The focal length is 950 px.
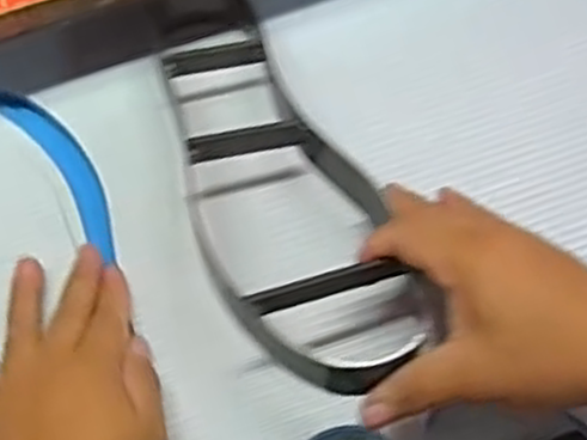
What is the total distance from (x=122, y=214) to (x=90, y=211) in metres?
0.02

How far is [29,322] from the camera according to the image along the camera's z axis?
479 mm

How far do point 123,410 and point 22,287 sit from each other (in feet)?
0.33

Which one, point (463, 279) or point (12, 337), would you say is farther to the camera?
point (12, 337)

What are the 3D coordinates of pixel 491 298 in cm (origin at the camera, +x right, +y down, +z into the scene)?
(8.4, 3.3, 40.3)

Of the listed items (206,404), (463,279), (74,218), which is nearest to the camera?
(463,279)

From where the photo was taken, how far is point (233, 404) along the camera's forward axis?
469 mm

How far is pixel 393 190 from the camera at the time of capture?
0.51 metres

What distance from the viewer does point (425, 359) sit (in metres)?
0.41

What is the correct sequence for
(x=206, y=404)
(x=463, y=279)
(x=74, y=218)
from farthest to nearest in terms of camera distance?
1. (x=74, y=218)
2. (x=206, y=404)
3. (x=463, y=279)

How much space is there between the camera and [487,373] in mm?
396

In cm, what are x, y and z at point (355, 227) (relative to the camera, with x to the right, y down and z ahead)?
(3.4, 0.4, 51.6)

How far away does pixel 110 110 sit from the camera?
562 mm

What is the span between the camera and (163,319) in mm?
495

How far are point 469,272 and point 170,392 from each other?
0.17 metres

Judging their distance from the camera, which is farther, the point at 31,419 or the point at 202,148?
the point at 202,148

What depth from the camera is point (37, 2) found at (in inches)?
20.04

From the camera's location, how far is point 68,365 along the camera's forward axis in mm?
453

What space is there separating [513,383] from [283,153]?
7.77 inches

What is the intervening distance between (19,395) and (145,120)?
7.15 inches

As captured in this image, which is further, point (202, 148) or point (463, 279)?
point (202, 148)

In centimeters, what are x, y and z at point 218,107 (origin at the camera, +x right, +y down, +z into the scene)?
(-4.3, -6.5, 54.3)

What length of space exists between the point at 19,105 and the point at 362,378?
0.27 meters
